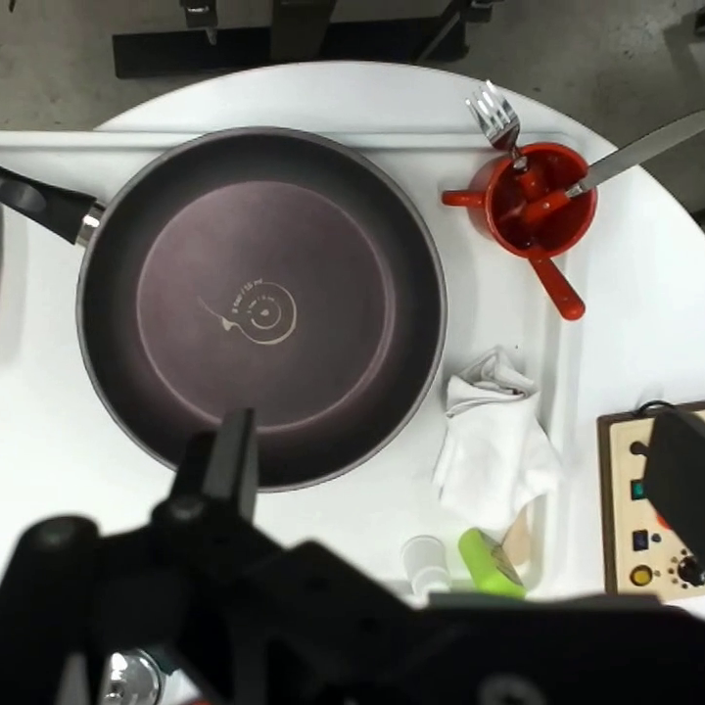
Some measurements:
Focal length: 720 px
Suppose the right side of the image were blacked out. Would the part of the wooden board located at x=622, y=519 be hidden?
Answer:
yes
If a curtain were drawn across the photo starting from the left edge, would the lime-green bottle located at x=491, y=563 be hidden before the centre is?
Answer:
no
